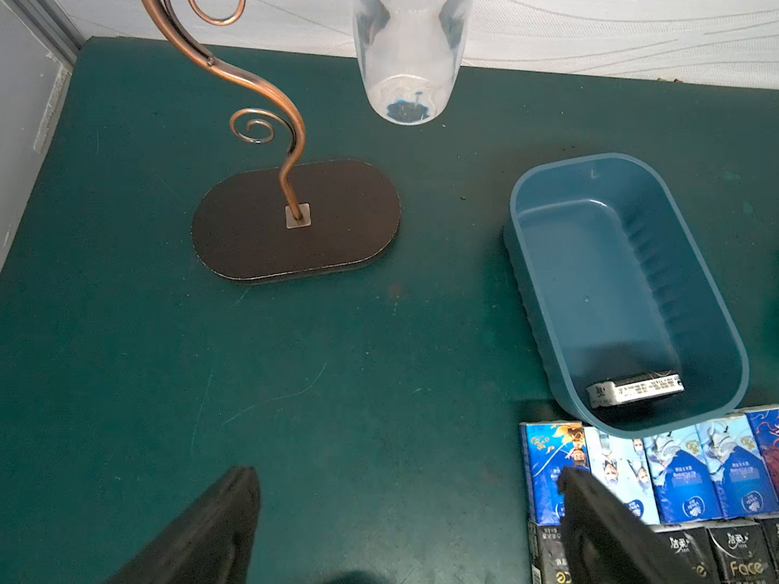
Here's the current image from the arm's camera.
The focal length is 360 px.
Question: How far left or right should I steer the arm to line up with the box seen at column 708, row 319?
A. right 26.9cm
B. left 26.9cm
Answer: A

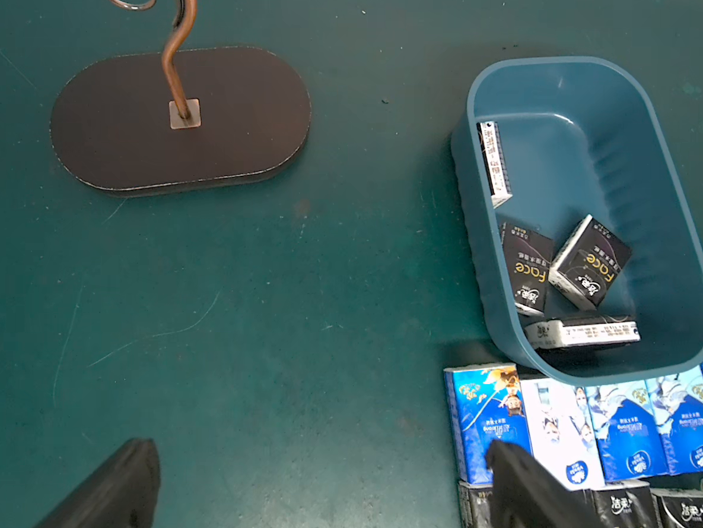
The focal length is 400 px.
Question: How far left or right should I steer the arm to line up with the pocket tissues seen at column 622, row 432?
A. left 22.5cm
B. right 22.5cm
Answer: B

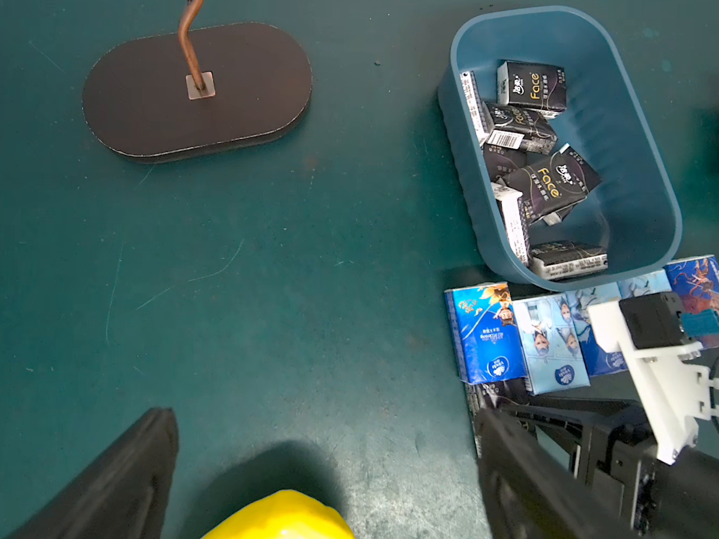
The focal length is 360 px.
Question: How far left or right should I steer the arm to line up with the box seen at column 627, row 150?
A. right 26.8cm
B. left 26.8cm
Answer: A

